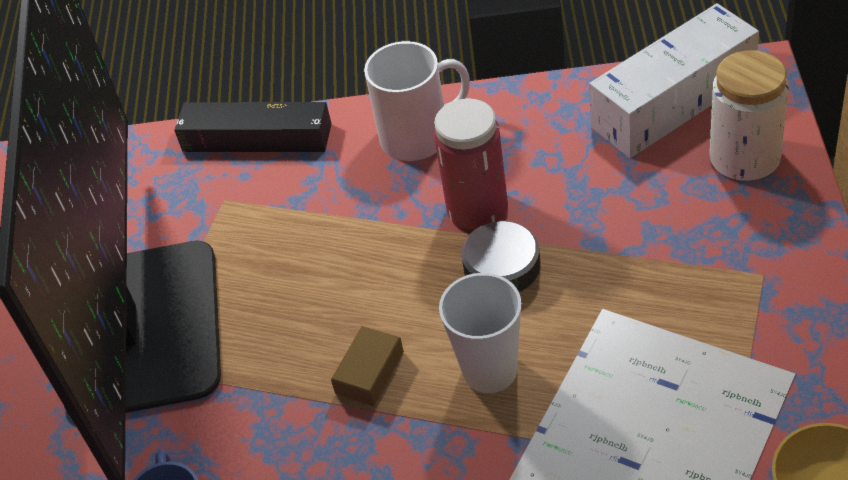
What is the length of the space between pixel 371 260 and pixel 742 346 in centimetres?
41.9

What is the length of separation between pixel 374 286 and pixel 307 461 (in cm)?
22.8

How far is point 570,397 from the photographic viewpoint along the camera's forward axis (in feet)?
4.516

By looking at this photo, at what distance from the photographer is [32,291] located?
110.5 centimetres

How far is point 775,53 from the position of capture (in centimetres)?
166.2

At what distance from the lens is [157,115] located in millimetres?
3079

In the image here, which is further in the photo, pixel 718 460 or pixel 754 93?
pixel 754 93

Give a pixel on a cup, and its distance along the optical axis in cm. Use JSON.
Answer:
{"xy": [482, 316], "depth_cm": 139.0}

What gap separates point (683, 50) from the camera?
157.9 centimetres

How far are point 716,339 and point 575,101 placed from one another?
38.9cm

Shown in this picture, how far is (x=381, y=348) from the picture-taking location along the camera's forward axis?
1.410 m

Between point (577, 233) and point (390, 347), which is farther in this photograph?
point (577, 233)

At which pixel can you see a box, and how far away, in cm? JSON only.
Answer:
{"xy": [666, 80], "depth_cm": 155.0}

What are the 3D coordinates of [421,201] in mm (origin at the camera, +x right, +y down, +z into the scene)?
(-3, -45, 1577)

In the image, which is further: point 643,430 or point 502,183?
point 502,183

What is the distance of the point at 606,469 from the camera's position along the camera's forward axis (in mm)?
1318

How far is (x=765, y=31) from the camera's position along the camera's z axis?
300.8 cm

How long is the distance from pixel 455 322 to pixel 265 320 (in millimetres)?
239

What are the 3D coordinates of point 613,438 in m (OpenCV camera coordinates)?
(0.188, 0.197, 1.339)
